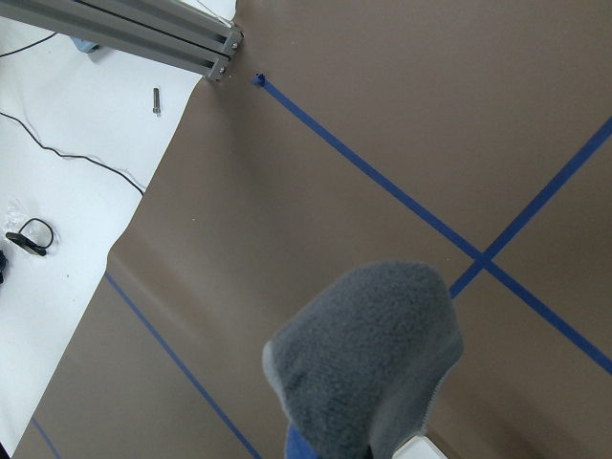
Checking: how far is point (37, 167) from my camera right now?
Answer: The camera is 93.8cm from point (37, 167).
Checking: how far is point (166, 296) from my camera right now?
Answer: The camera is 64.5cm from point (166, 296).
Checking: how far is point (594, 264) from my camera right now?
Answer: The camera is 38.7cm from point (594, 264).
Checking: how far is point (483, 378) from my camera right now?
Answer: The camera is 44.2cm from point (483, 378).
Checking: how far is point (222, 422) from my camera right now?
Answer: The camera is 61.9cm from point (222, 422).
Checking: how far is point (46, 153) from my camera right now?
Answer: The camera is 91.9cm from point (46, 153).
